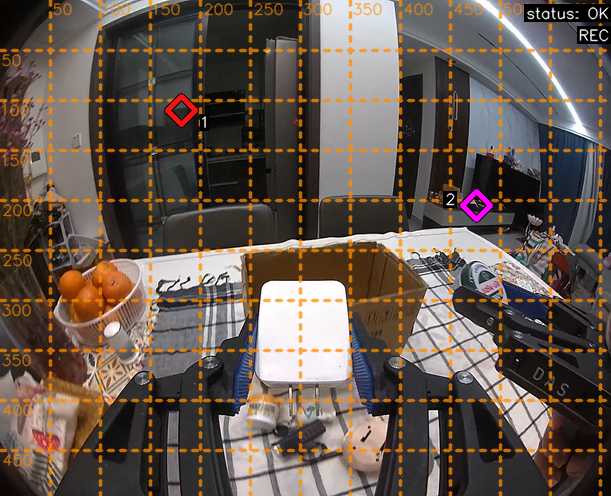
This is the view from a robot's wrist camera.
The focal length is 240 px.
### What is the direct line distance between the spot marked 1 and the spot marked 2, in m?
about 3.41 meters

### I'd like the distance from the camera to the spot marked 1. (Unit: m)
about 1.13 meters

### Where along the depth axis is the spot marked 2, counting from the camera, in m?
about 2.48 meters

